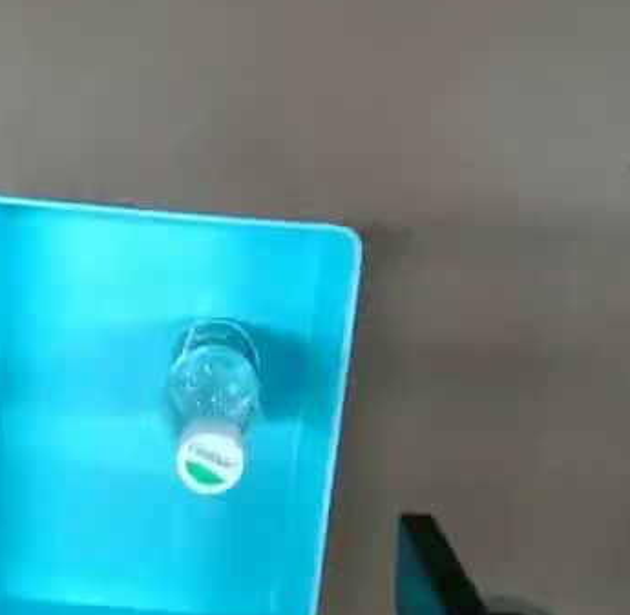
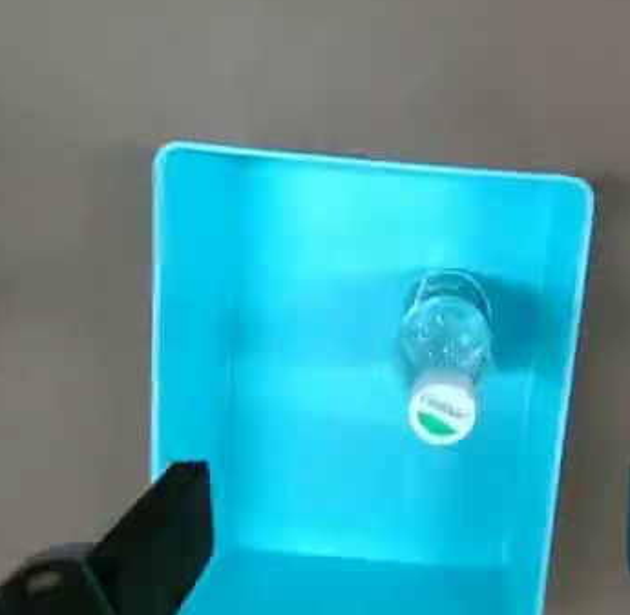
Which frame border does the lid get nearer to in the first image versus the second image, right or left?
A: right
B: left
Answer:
B
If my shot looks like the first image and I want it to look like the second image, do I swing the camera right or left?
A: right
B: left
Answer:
B
